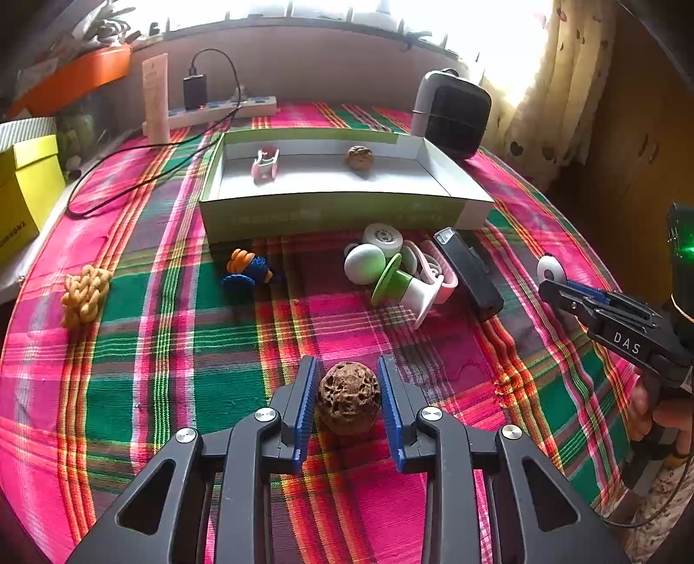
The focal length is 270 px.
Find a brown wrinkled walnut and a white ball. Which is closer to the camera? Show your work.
Brown wrinkled walnut: at (348, 402), depth: about 9.6 cm
White ball: at (365, 263), depth: about 15.4 cm
Depths: 9.6 < 15.4
Closer to the camera: brown wrinkled walnut
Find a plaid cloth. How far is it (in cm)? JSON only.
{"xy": [169, 357], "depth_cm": 11.8}
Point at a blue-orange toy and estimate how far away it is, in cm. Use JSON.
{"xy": [247, 269], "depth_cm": 14.2}
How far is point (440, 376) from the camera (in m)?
0.14
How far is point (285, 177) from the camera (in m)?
0.23
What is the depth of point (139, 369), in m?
0.11
